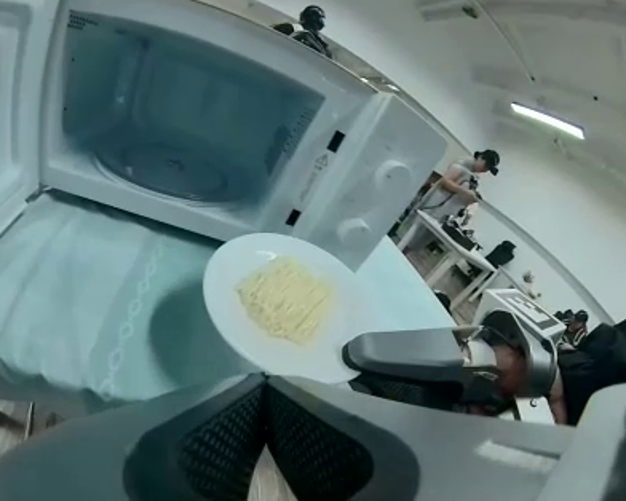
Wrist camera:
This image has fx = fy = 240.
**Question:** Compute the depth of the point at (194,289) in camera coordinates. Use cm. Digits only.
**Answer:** 23.1

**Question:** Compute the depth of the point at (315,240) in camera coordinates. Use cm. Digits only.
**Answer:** 28.7

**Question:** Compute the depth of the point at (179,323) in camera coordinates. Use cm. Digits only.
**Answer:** 19.2

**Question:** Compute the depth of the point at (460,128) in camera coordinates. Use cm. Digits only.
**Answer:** 443.9

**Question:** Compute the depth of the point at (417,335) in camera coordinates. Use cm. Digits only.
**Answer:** 17.0

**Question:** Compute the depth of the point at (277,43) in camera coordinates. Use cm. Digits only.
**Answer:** 18.3

